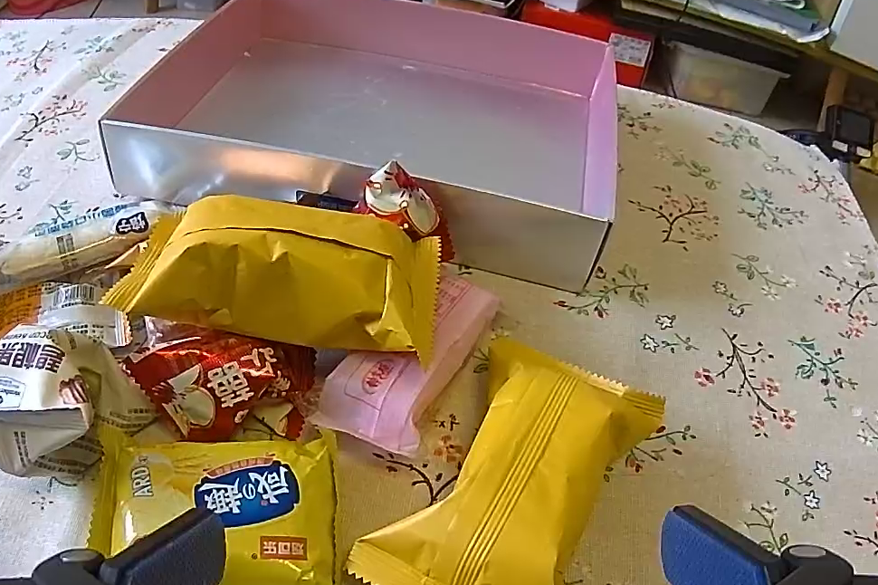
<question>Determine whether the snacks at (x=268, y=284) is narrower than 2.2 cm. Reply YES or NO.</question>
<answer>NO</answer>
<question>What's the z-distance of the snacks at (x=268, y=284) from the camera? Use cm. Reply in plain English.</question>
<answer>21.7 cm or so.</answer>
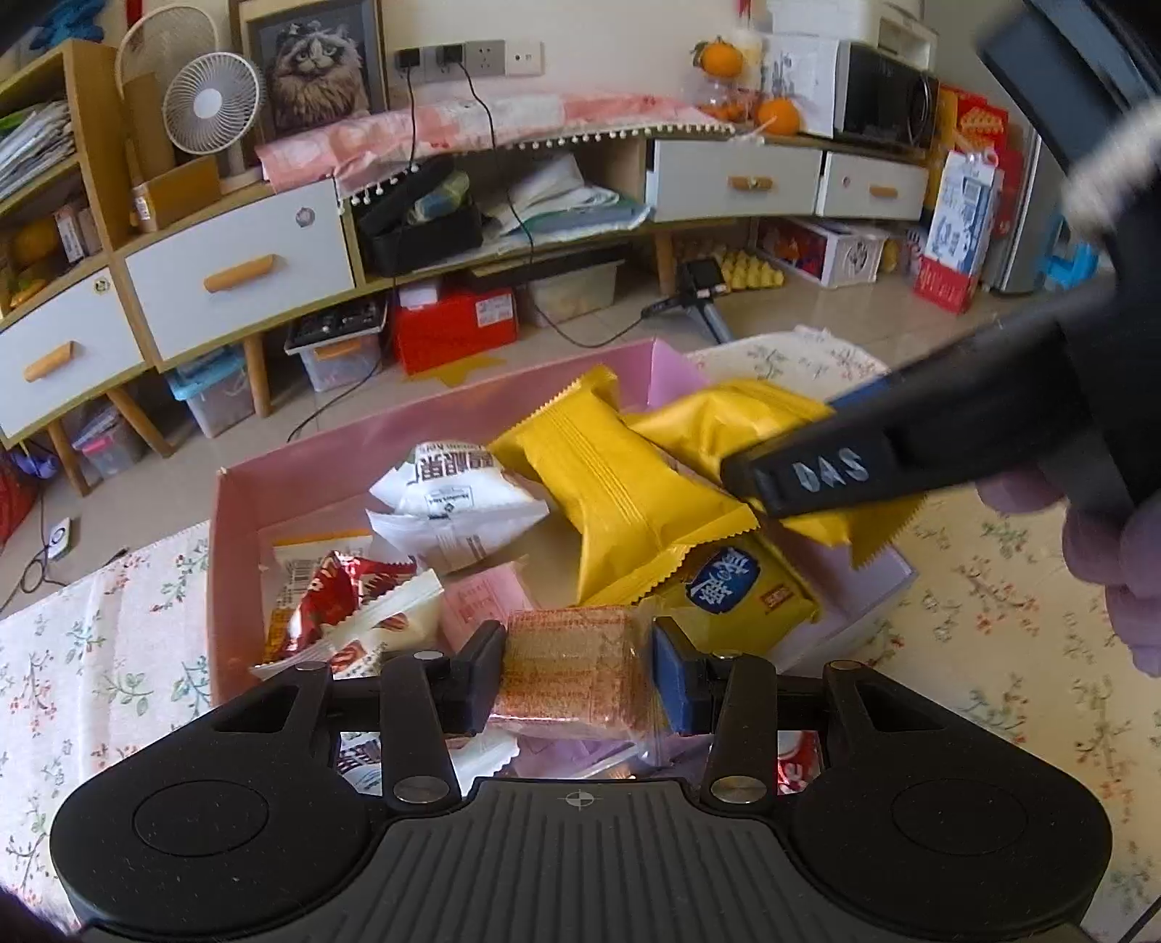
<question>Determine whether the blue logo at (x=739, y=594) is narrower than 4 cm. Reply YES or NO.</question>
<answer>YES</answer>
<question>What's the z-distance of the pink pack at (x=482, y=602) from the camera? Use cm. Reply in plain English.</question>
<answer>19.0 cm or so.</answer>
